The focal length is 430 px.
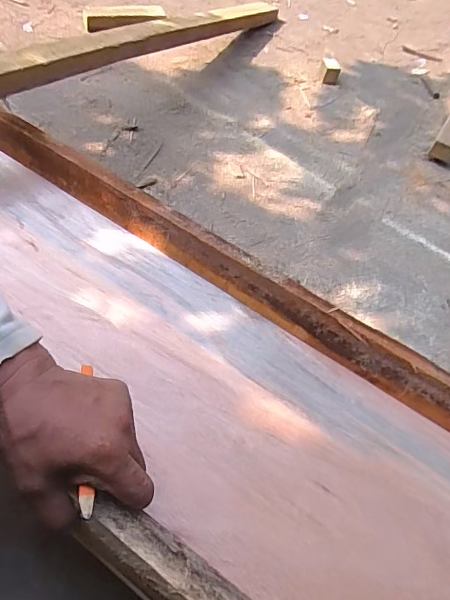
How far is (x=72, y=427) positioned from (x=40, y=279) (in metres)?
0.289

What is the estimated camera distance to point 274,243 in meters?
0.823

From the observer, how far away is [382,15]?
1425 mm

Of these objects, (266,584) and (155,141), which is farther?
(155,141)

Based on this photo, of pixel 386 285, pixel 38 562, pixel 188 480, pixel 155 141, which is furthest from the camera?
pixel 155 141

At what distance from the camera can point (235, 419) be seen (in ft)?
1.530

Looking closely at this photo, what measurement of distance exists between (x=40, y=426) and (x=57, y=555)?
11.84 inches

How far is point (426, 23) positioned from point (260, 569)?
65.38 inches

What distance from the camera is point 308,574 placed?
0.378 metres

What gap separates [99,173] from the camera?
633 mm

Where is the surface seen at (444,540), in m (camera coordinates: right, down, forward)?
(0.209, 0.235, 0.446)

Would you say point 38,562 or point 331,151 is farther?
point 331,151

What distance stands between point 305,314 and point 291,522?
26.0 centimetres

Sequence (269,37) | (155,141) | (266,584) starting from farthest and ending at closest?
(269,37) → (155,141) → (266,584)

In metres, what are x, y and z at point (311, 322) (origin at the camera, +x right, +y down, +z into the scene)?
(0.109, 0.030, 0.583)

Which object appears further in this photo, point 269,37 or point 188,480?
point 269,37

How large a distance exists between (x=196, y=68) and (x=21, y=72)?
23.74 inches

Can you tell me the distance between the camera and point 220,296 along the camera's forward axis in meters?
0.614

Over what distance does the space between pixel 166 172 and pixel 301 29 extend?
76.5 centimetres

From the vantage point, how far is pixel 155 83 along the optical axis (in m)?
1.039

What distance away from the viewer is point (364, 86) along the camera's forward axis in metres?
1.185

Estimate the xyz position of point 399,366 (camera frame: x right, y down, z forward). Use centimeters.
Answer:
(21.1, 8.2, 55.9)

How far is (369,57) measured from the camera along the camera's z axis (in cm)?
126.8
